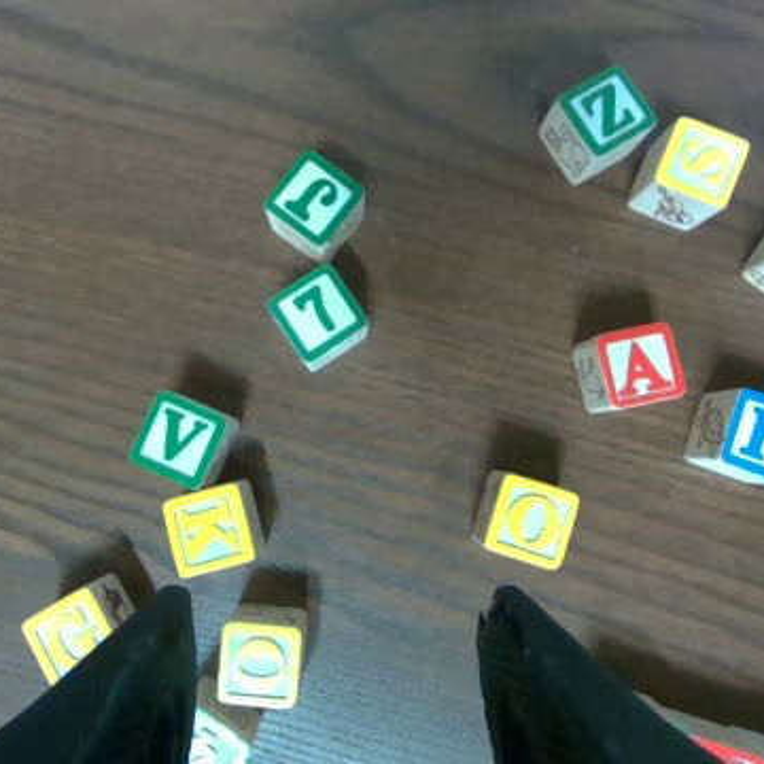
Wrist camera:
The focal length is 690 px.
(1) If the image is read out row by row starting from the top, is the yellow block located at <705, 151> reached before the yellow-edged block located at <215, 540>?
1) yes 2) no
Solution: 1)
(2) Which direction, right or left in the image, do you nudge the yellow-edged block located at <215, 540> to move it farther from the yellow block located at <705, 151>?
1) left 2) right
Solution: 1)
(3) If I want to set a napkin beside the yellow-edged block located at <215, 540> on the side away from the yellow block located at <705, 151>, which side of the yellow-edged block located at <215, 540> is that in the image, right or left?
1) left 2) right
Solution: 1)
(4) Picture a shutter sliding down over the image from the top. Which gets covered first: the yellow block located at <705, 151> or the yellow-edged block located at <215, 540>?
1) the yellow-edged block 2) the yellow block
Solution: 2)
